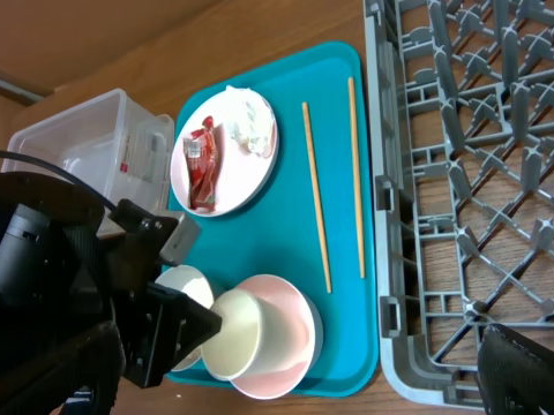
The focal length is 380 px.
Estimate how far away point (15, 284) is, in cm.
20.7
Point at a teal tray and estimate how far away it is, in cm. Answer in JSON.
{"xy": [262, 238], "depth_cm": 46.6}
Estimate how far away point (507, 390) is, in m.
0.083
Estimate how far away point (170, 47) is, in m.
0.681
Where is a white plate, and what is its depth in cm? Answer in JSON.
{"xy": [245, 172], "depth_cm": 50.1}
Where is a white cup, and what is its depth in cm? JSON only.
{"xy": [247, 351], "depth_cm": 32.9}
